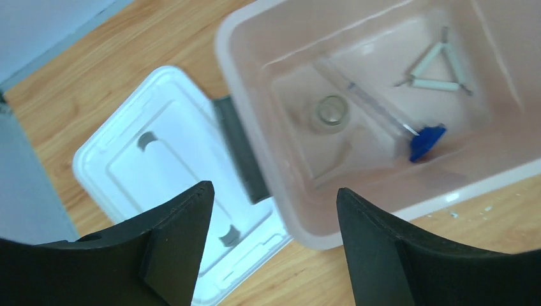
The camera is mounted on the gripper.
Input: How far is the white lid displaced sideways from the gripper fingers?
Output: left: 17.6 cm
Input: How far does the hand need to go straight ahead to be even with the white lid?
Output: 17.3 cm
